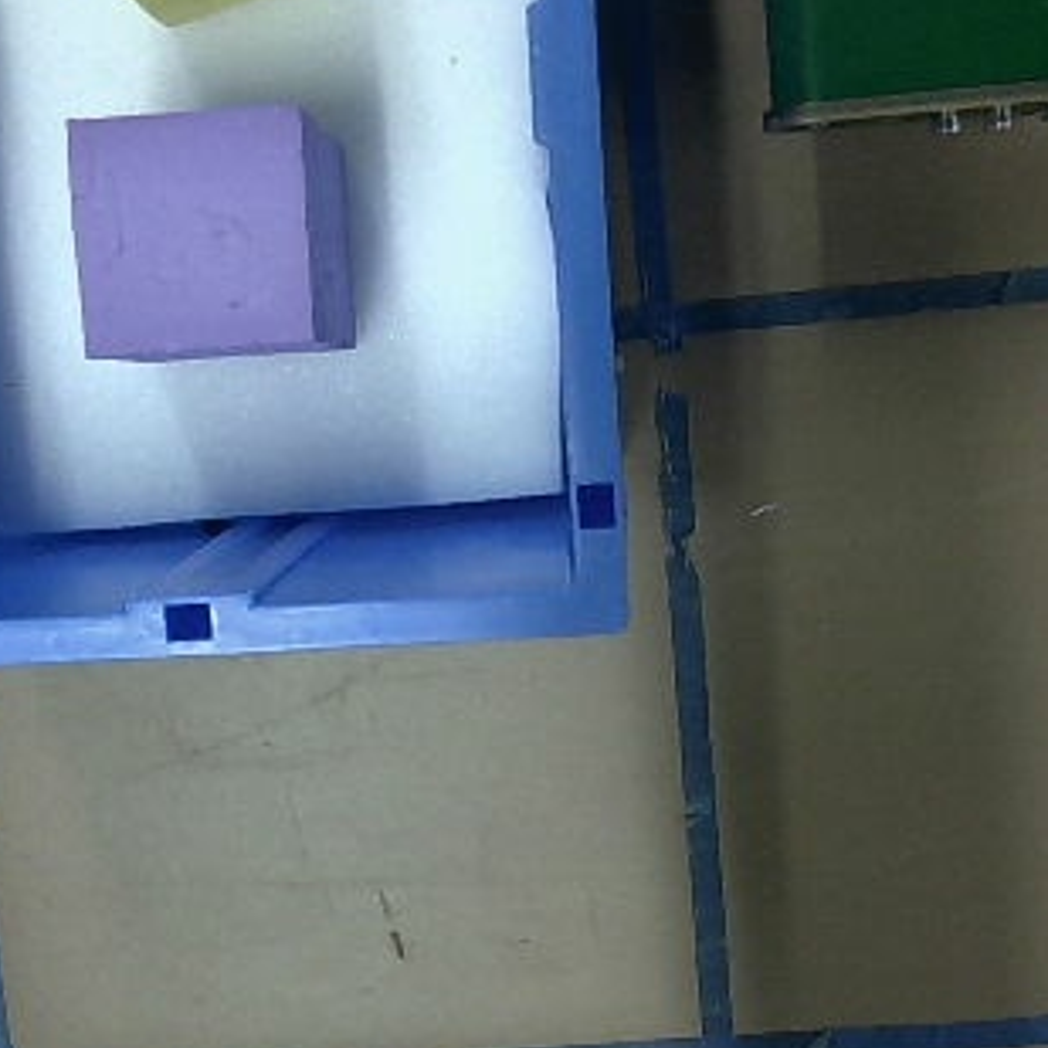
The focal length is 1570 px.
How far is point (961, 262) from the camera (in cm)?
47.5
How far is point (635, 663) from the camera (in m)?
0.500
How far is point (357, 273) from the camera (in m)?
0.452
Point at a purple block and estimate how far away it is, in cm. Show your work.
Pixel: (208, 215)
Endpoints: (74, 243), (345, 224)
Apparent size = sqrt((345 - 74)**2 + (243 - 224)**2) = 272 px
Real size ~ 7.2 cm
Distance from the camera = focal length * real size / apparent size = 1570 * 7.2 / 272 = 41.6 cm
